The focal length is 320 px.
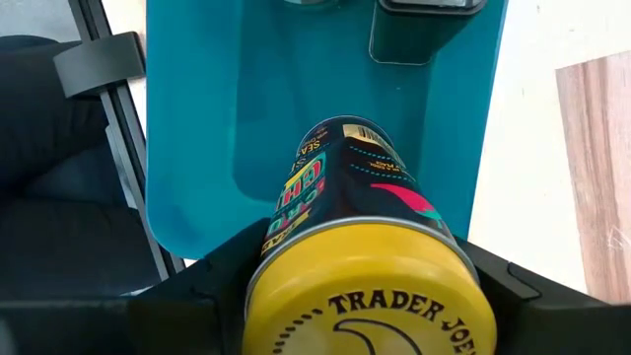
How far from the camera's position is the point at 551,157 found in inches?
6.46

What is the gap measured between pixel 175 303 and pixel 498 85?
0.176 m

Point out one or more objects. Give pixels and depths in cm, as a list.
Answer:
- blue tray [197, 108]: 15.5 cm

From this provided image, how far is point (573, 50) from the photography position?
0.508 ft

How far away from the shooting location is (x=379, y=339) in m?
0.060

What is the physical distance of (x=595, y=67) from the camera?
0.155 m

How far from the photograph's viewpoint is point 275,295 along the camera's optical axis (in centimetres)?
5.8

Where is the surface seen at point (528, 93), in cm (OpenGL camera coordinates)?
(10.8, 4.4, -16.1)

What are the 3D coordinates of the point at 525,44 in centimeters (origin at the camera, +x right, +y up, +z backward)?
(10.4, 6.7, -15.8)

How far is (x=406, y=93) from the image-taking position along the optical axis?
0.169m

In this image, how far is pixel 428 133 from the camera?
16.9cm

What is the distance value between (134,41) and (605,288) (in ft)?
0.968

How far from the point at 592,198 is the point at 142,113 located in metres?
0.256

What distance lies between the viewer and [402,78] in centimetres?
16.9

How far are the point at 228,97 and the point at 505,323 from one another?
0.164 m

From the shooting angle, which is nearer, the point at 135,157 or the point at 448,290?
the point at 448,290

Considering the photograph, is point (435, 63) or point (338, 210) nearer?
point (338, 210)

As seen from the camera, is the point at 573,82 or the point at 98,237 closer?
the point at 573,82
